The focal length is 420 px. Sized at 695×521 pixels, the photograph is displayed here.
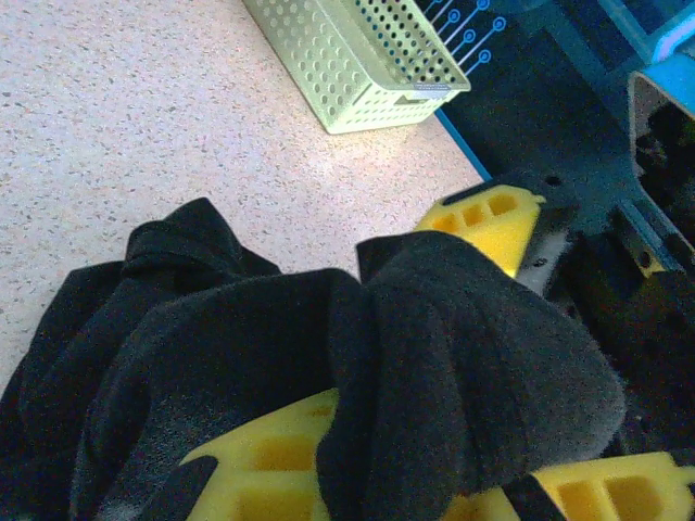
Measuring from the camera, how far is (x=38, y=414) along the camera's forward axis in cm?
17.0

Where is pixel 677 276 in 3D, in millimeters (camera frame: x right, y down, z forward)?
(99, 5, 126)

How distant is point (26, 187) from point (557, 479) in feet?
1.011

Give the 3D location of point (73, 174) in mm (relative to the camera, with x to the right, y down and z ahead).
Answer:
(-181, -57, 276)

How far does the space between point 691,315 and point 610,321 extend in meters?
0.037

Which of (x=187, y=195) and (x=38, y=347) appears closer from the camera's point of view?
(x=38, y=347)

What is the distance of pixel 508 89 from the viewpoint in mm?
598

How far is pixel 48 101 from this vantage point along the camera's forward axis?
0.288 metres

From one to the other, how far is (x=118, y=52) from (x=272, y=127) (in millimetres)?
138

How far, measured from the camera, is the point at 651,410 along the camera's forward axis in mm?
134

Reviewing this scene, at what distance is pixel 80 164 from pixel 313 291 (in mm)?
265

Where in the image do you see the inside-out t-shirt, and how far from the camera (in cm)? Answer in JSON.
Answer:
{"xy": [218, 347], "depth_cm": 10.4}

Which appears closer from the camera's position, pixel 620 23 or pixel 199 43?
pixel 199 43

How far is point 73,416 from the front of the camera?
17.4 cm

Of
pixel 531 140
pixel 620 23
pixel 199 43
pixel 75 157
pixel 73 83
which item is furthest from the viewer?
pixel 531 140

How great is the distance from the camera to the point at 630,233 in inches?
5.94

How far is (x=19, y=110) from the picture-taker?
0.899ft

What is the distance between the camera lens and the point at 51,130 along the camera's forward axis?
0.921ft
